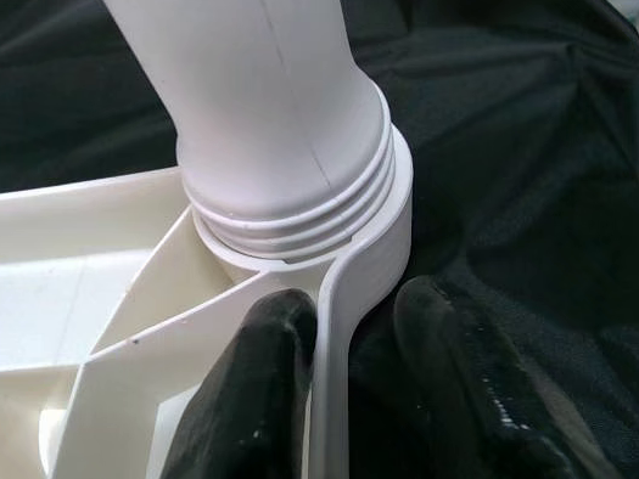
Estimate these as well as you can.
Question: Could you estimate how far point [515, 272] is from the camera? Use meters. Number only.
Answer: 0.135

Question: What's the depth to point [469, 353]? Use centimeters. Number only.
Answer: 6.9

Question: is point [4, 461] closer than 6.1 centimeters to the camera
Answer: No

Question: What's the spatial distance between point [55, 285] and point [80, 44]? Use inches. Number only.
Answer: 5.3

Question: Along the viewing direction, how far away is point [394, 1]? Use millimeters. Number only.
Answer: 210

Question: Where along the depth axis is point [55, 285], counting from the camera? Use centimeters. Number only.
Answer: 17.5

